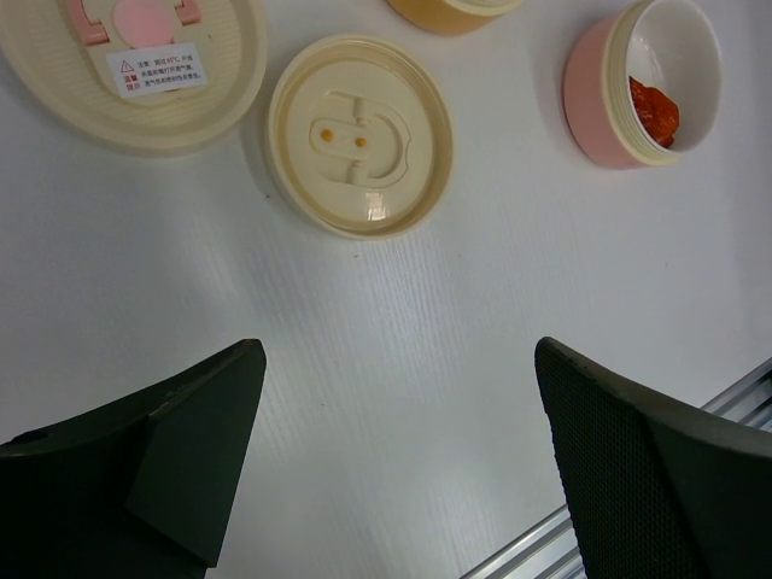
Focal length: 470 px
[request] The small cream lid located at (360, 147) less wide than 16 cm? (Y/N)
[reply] Y.
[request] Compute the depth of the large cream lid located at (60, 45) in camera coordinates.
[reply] It's about 20 cm away.
